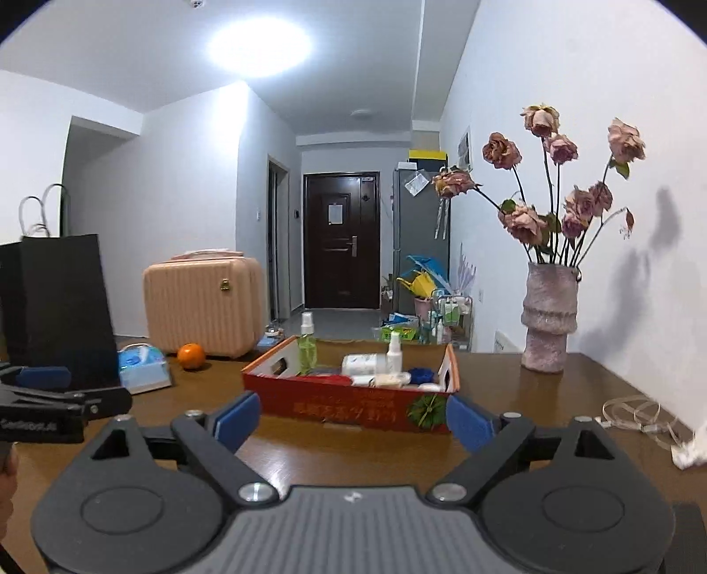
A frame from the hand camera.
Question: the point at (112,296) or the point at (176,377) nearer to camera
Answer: Depth-wise, of the point at (112,296) and the point at (176,377), the nearer is the point at (176,377).

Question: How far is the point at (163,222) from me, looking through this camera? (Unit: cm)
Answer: The z-distance from the camera to the point at (163,222) is 287 centimeters.

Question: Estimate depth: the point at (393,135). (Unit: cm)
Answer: The camera sees the point at (393,135) at a depth of 436 centimeters.

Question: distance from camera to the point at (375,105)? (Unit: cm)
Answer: Along the camera's viewing axis, the point at (375,105) is 338 centimeters out.

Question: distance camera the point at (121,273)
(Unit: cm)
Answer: The image puts the point at (121,273) at a depth of 302 centimeters.

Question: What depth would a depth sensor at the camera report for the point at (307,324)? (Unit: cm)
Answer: Looking through the camera, the point at (307,324) is about 64 centimeters away.

